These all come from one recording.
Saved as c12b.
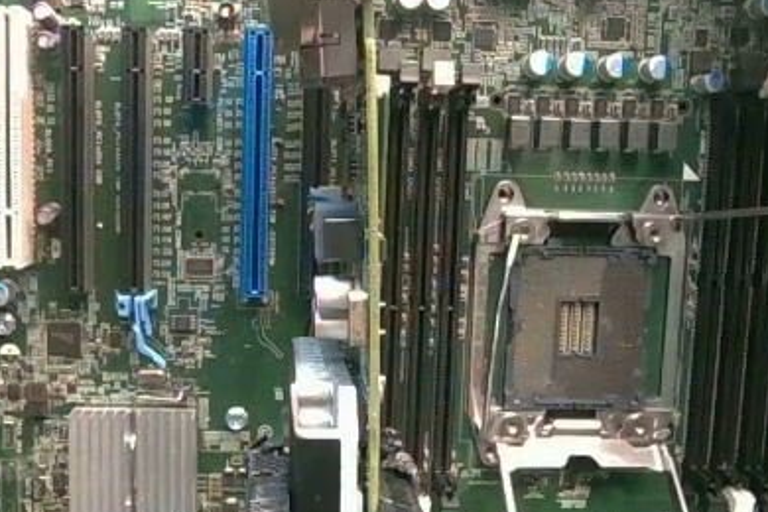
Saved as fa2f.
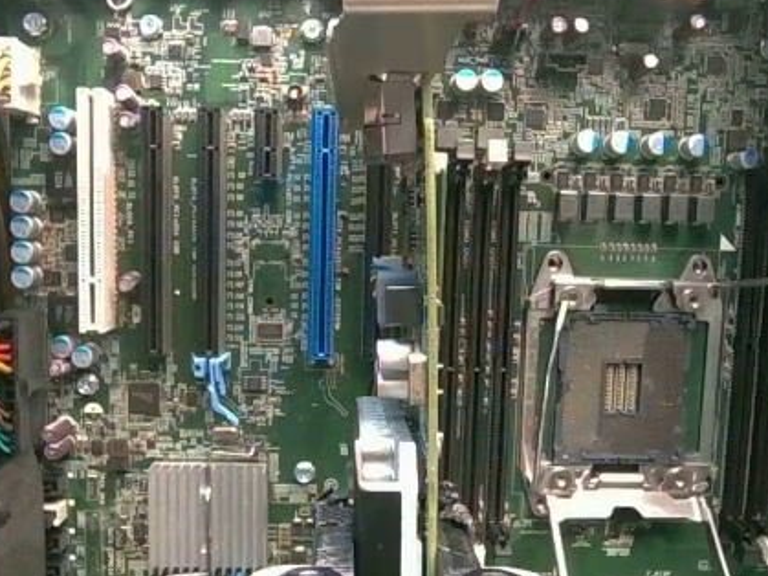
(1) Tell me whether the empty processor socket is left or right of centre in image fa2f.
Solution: right
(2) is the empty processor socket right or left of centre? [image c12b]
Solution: right
